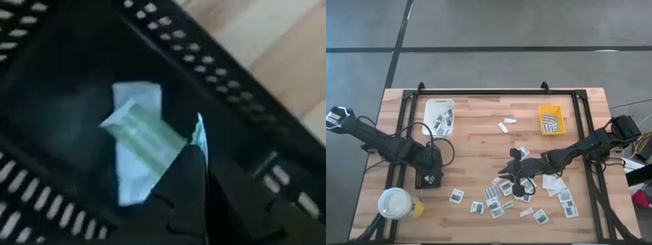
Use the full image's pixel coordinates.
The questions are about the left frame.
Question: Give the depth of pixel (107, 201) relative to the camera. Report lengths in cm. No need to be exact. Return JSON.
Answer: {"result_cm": 19}

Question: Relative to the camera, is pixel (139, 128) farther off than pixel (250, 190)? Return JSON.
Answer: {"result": true}

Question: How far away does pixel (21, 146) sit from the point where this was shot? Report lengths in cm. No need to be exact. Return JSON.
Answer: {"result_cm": 18}

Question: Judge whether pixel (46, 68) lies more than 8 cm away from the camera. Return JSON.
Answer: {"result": true}

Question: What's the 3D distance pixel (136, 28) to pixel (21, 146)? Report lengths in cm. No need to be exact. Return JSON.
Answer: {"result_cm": 8}

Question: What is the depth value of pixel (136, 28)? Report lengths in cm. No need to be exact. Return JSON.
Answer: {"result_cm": 17}

